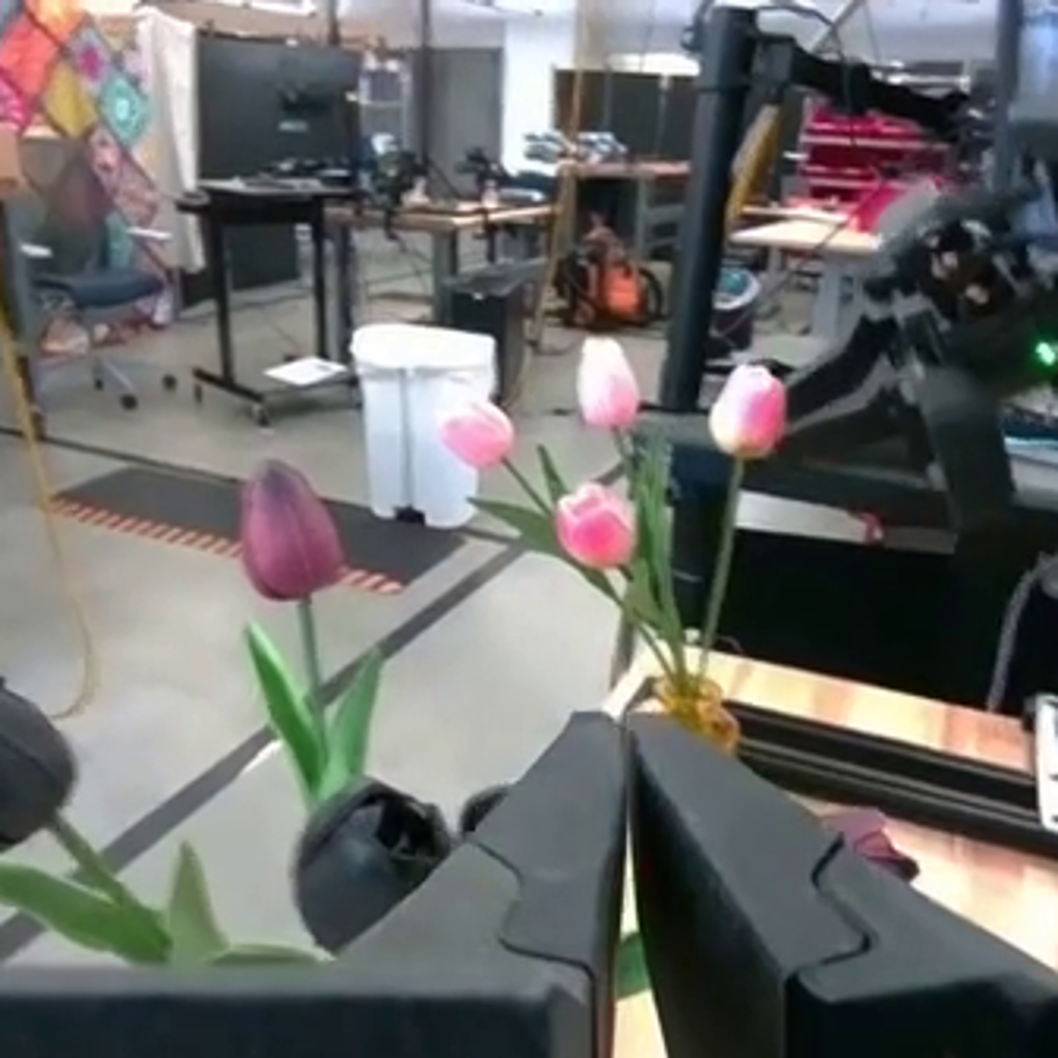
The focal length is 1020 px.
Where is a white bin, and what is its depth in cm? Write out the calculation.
Location: (417, 410)
Edges: (423, 325), (423, 521)
Span in the image = 521 − 325 = 196 px
Physical span ≈ 65.9 cm
Depth = focal length × physical span ÷ span in the image = 1020 × 65.9 ÷ 196 = 342.9 cm
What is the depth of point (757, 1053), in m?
0.065
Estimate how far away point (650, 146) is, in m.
5.877
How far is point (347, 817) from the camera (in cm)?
19.2
